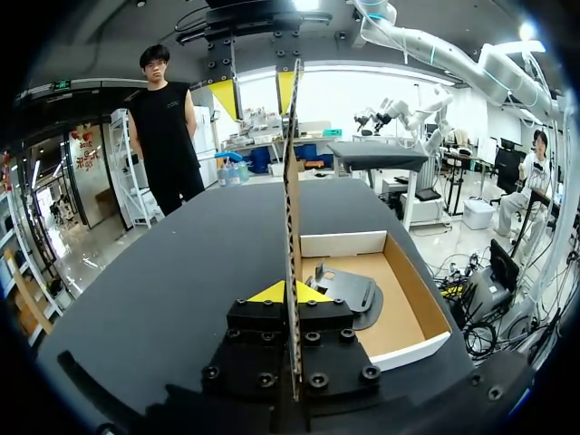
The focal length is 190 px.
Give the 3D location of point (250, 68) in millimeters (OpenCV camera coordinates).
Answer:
(-990, -3491, 3577)

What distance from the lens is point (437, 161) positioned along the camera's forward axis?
4.873 ft

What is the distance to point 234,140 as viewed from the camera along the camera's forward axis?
4.45 meters

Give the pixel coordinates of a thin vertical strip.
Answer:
(293, 181)

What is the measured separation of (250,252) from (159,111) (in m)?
1.13

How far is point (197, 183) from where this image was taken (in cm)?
114.3

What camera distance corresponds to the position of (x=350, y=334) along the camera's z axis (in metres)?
0.06

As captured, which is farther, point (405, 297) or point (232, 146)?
point (232, 146)

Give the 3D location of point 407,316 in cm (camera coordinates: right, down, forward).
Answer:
(12.7, 11.4, 15.9)

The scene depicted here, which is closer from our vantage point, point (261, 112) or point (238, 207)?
point (238, 207)

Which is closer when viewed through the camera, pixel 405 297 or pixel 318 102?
pixel 405 297

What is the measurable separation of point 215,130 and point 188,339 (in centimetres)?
486.3

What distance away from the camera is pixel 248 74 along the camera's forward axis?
374.3 cm

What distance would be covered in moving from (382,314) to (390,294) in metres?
0.03

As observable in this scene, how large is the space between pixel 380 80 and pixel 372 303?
5.28m

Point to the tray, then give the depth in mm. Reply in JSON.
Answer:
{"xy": [344, 243], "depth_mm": 282}

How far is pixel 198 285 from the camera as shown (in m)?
0.26

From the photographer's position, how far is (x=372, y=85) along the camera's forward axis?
3681 millimetres

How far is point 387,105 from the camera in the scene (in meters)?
1.75

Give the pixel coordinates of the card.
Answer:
(288,292)
